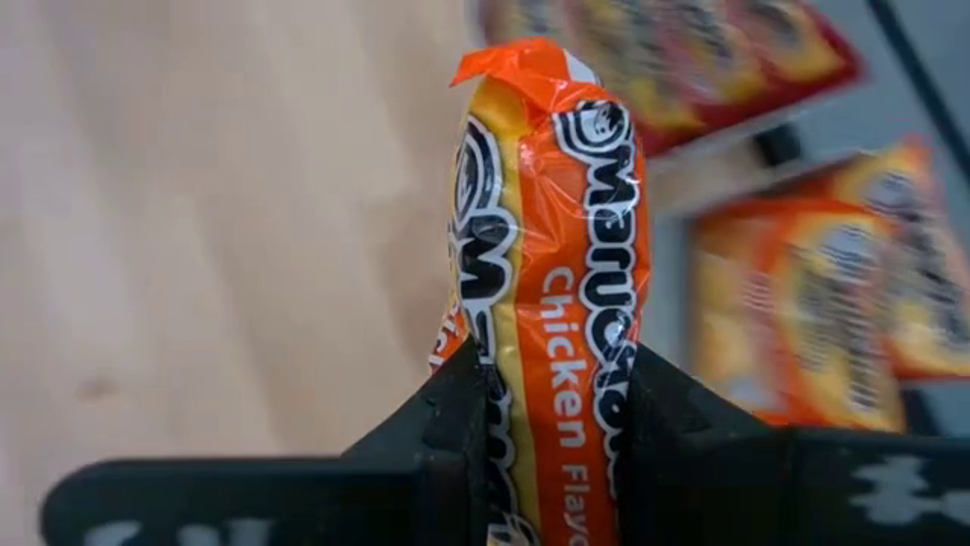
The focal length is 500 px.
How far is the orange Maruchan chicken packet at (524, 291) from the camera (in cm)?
8.0
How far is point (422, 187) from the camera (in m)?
0.329
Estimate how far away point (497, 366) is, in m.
0.079
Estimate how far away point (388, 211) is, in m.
0.324
